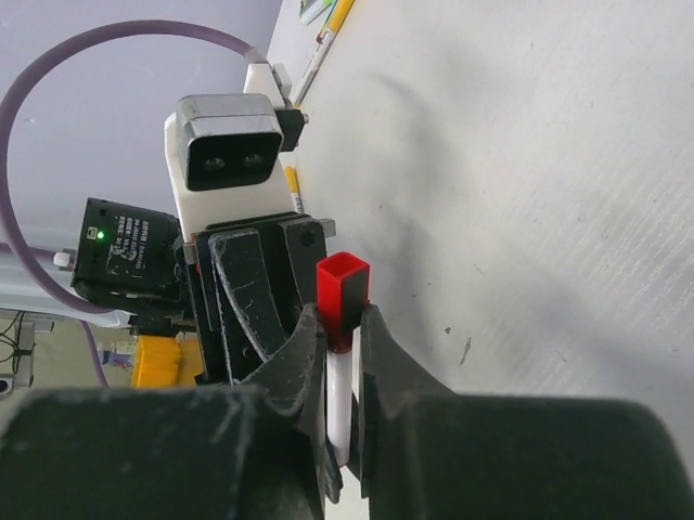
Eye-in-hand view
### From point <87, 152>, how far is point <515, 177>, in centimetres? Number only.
75.7

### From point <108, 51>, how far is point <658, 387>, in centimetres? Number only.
79.5

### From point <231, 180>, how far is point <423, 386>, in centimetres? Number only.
15.7

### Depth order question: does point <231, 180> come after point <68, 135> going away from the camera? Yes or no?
no

